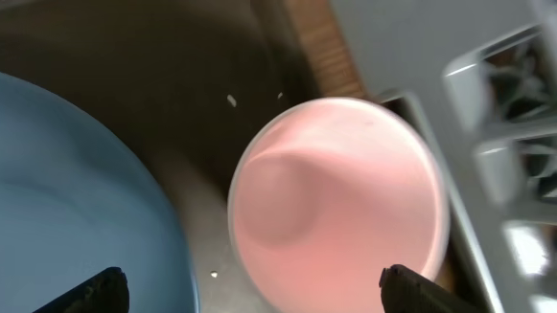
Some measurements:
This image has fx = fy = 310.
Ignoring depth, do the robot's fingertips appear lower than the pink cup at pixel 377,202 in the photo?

yes

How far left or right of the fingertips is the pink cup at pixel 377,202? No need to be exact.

right: 0.05 m

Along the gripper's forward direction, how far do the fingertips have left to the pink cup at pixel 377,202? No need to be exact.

0.04 m

